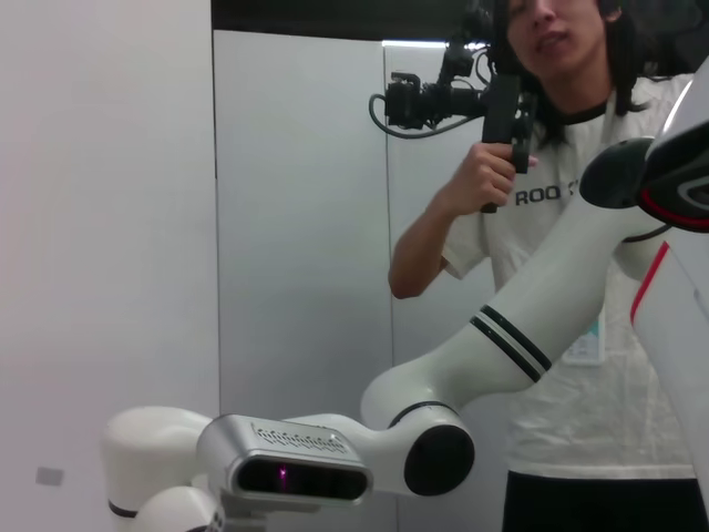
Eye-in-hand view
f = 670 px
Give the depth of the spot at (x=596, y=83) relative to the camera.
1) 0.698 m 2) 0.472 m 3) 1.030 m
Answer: 3) 1.030 m
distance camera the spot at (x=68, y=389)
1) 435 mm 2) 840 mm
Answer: 2) 840 mm
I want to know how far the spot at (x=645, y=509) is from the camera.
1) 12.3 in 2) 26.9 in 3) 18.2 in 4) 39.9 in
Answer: 4) 39.9 in
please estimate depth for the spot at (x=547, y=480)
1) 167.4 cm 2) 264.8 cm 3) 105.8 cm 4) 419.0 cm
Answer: 3) 105.8 cm
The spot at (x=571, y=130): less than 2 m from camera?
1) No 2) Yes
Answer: 2) Yes
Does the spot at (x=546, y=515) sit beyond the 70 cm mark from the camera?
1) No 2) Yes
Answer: 2) Yes
